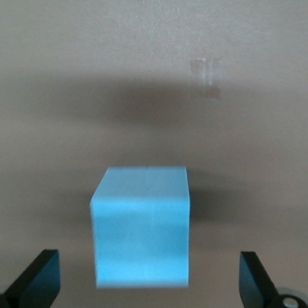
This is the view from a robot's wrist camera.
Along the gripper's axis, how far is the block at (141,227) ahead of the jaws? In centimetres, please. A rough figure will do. 3 centimetres
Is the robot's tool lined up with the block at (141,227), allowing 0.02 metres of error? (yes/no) yes
